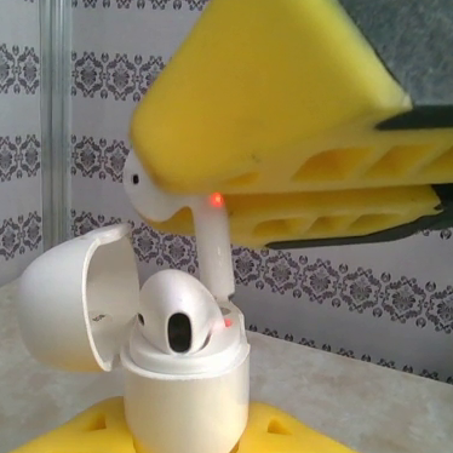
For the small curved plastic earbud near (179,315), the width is 1.3cm.
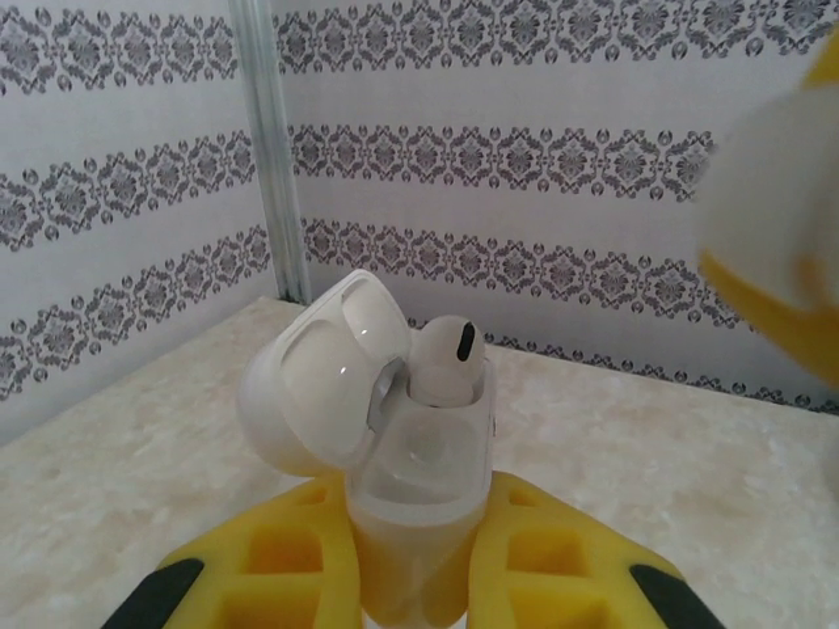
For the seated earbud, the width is 1.5cm.
